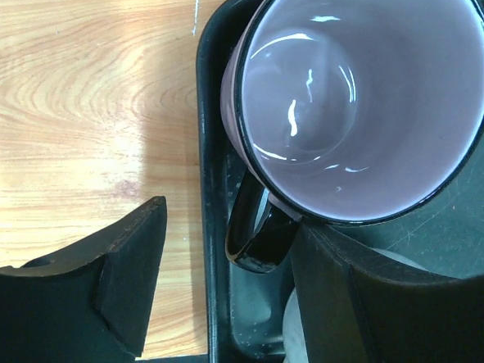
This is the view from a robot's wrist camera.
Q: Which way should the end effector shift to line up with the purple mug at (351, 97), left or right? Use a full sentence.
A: To grasp the purple mug at (351, 97), the jaws have to slide right.
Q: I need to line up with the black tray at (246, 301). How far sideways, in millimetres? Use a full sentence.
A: The TCP must translate sideways to align with the black tray at (246, 301), by 14 millimetres to the right.
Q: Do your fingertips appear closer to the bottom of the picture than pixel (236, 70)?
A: Yes.
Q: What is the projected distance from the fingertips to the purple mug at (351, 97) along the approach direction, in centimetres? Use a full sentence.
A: In the gripper's forward direction, the gap from the tips to the purple mug at (351, 97) measures 6.2 centimetres.
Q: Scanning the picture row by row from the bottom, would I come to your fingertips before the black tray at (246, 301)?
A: No.
